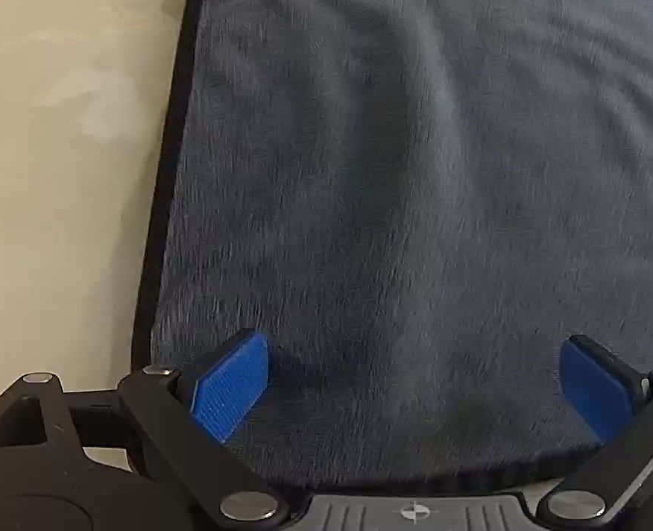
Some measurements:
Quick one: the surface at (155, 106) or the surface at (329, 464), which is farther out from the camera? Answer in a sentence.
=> Given the surface at (329, 464) and the surface at (155, 106), the farther one from the lens is the surface at (155, 106).
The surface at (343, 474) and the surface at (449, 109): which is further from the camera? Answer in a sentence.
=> Between the surface at (343, 474) and the surface at (449, 109), the more distant from the lens is the surface at (449, 109).
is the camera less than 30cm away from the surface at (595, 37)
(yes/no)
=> yes
